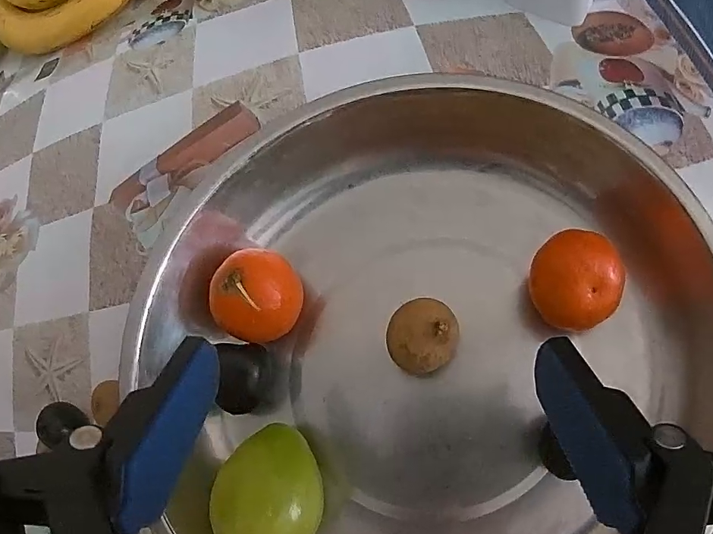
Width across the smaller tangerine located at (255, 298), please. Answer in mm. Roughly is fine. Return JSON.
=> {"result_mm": 36}
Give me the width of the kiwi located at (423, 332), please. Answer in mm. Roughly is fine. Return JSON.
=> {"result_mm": 26}
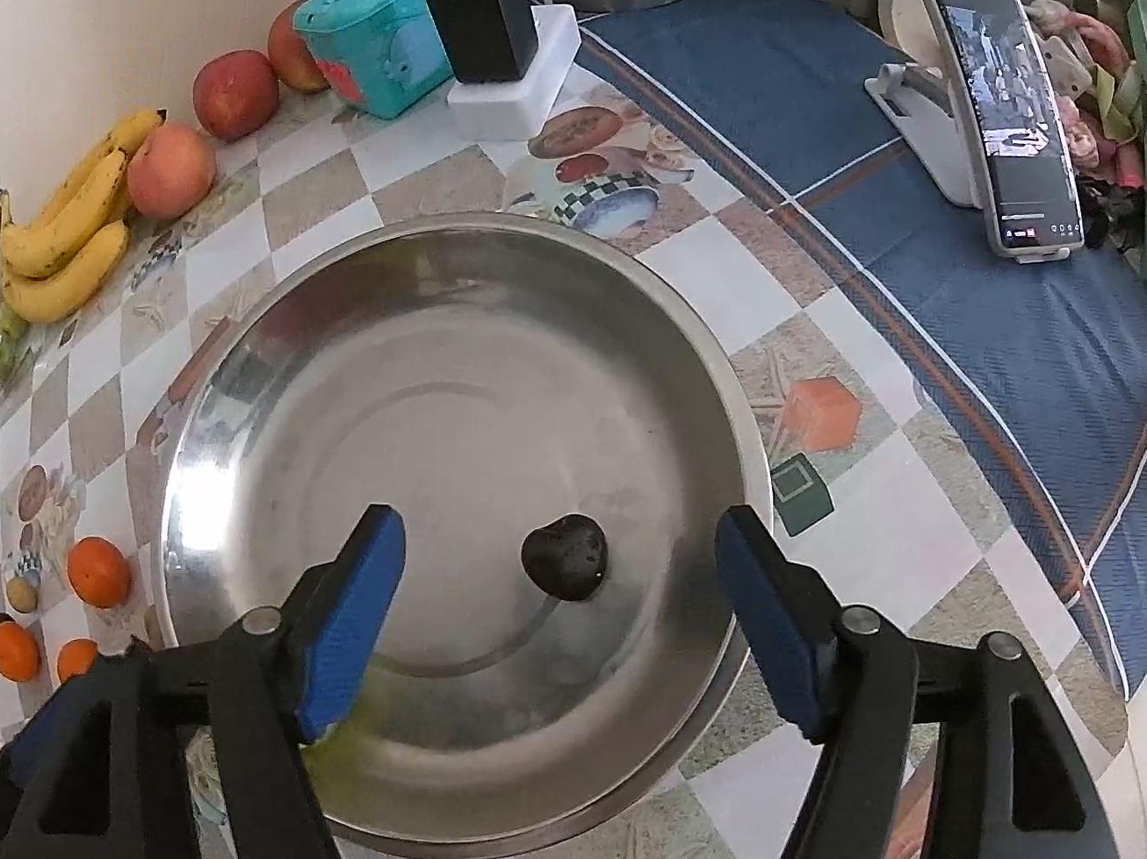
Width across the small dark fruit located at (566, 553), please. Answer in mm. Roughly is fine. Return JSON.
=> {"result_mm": 26}
